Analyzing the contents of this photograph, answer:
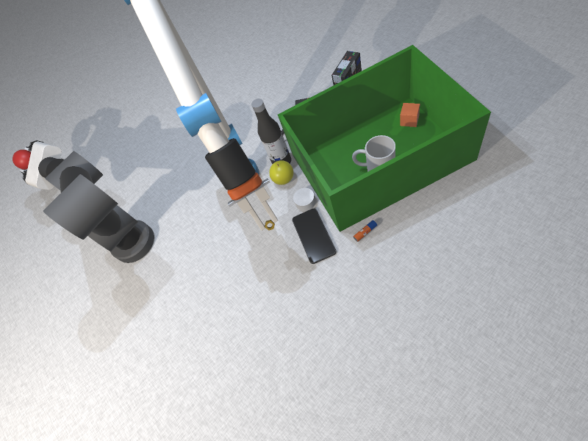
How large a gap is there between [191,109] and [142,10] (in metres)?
0.179

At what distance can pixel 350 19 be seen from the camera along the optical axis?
1.358 m

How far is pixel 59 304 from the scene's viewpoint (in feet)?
3.425

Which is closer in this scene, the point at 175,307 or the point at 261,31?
the point at 175,307

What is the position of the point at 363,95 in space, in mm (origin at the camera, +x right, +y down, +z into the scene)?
(191, -345, 1023)

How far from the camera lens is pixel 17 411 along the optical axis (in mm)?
917

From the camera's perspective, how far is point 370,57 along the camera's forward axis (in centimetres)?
123.6

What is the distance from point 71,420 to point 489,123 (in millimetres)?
1287

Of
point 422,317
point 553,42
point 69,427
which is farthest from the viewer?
point 553,42

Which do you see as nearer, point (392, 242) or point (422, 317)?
point (422, 317)

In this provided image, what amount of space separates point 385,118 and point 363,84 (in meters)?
0.142

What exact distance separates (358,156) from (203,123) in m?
0.500

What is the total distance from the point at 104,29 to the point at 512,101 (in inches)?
69.84

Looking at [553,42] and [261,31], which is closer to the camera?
[553,42]

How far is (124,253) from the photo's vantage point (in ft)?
3.392

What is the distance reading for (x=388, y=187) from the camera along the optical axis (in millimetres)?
879

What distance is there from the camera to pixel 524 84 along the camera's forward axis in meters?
1.035

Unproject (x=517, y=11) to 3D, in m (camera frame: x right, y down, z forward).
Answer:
(0.709, -0.665, 1.179)

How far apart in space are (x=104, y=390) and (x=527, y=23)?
1575 mm

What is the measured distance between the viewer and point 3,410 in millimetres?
927

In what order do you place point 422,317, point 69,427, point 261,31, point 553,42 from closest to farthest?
point 422,317
point 69,427
point 553,42
point 261,31

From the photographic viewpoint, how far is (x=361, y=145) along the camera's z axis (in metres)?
1.062

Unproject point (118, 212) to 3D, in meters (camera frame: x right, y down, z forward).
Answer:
(-0.451, -0.022, 0.956)
